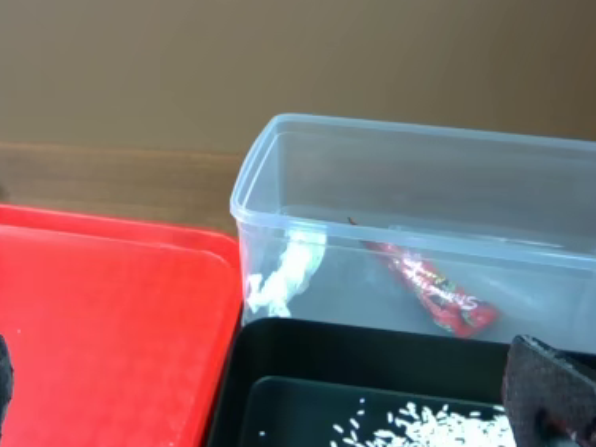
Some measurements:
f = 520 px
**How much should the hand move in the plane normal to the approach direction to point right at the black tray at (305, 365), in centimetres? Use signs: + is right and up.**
[2.9, -17.1]

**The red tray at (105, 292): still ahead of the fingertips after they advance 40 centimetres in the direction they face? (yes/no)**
no

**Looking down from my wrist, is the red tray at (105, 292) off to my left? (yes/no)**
yes

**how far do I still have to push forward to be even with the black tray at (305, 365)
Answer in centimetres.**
16.8

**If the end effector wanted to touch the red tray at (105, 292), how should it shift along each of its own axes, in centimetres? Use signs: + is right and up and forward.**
[-11.7, -17.6, 24.6]

